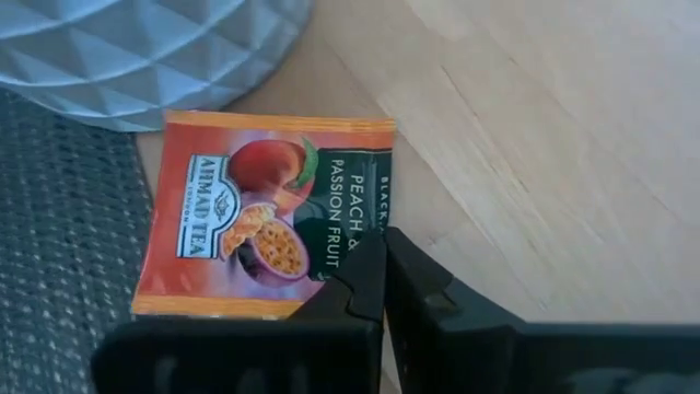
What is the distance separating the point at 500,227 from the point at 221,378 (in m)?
0.10

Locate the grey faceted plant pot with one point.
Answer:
[143,49]

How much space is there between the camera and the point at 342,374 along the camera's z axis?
38 millimetres

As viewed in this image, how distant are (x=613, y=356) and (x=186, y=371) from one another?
0.04m

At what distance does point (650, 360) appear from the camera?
0.117 feet

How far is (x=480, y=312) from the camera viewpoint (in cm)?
6.1

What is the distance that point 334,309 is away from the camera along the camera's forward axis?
0.06 m

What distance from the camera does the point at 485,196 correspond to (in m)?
0.12

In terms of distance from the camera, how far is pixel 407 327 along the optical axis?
76mm

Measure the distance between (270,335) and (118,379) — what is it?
0.059 ft

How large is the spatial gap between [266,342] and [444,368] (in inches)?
1.25

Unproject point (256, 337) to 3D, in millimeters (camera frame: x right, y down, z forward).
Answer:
(-9, 14, 36)

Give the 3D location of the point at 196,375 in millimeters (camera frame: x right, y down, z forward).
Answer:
(-16, 19, 38)

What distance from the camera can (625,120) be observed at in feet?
0.40

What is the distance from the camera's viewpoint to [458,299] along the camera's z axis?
2.60 inches
